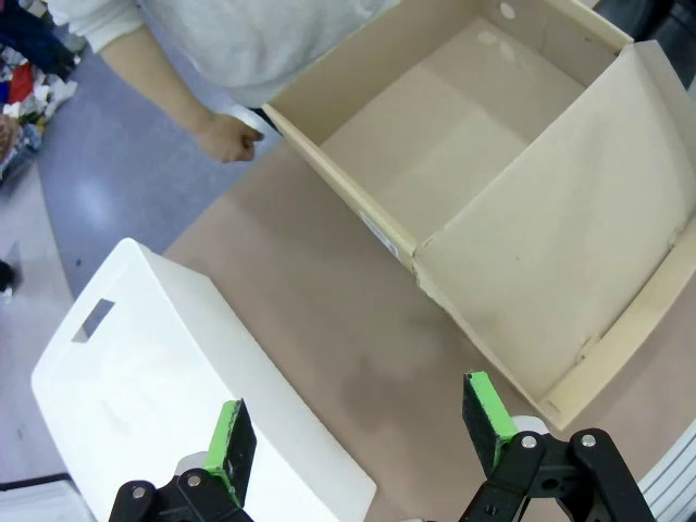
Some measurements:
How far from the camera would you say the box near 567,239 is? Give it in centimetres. 30.7 cm
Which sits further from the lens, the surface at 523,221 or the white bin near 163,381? The white bin near 163,381
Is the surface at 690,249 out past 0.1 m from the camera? Yes
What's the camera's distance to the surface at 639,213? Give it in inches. 12.4 in
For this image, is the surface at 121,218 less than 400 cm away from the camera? Yes
